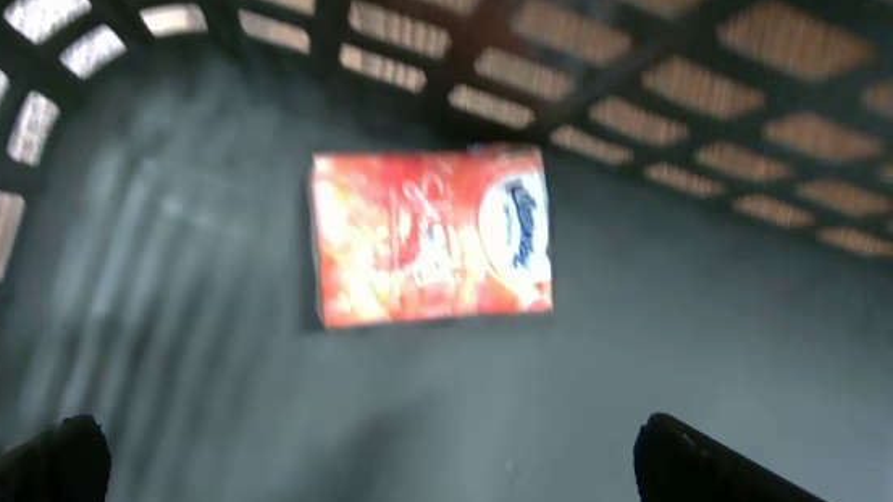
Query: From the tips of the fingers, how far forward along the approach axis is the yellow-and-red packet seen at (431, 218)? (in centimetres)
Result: ~7.7 cm
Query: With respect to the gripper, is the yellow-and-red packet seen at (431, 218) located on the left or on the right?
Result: right
